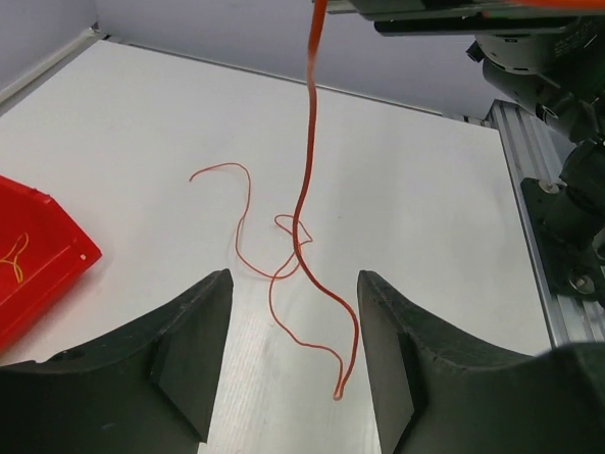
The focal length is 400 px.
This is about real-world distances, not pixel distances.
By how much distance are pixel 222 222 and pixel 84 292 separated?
15.5 centimetres

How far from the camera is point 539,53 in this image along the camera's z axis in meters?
0.168

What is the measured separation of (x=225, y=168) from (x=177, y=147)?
2.98 inches

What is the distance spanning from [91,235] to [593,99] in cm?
43.6

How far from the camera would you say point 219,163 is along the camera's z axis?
523 millimetres

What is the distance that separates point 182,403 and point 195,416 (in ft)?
0.041

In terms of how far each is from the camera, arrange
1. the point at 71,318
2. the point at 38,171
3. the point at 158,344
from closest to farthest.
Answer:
1. the point at 158,344
2. the point at 71,318
3. the point at 38,171

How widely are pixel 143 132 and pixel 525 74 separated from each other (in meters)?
0.476

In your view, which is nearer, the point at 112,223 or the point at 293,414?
the point at 293,414

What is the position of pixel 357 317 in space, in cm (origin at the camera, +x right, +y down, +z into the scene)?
(5.5, 9.1, 39.7)

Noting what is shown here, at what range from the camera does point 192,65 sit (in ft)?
2.219

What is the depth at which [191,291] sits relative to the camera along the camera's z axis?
0.394 ft

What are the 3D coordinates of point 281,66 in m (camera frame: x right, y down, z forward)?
(-0.039, -0.296, 0.741)

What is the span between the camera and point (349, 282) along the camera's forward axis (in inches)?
16.73

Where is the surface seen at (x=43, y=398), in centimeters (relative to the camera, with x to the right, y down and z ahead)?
(-3.0, 2.0, 4.7)

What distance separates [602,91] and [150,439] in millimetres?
223

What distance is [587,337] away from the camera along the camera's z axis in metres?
0.418

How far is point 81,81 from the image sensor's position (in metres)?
0.604

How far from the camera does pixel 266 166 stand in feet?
1.740

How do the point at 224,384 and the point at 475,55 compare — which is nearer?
the point at 475,55

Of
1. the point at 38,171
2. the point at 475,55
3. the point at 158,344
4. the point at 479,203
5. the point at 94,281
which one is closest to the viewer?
the point at 158,344

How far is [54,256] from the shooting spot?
0.347m

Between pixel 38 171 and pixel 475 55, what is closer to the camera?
pixel 475 55
